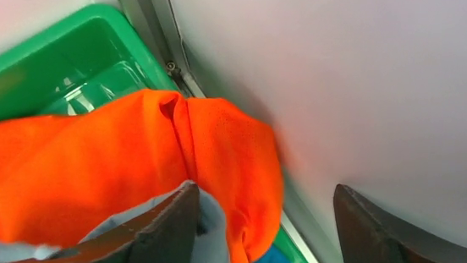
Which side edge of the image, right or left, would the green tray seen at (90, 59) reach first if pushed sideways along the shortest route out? left
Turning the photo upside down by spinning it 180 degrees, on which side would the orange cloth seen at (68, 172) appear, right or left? right
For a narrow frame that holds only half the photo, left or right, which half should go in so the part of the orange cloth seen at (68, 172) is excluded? right
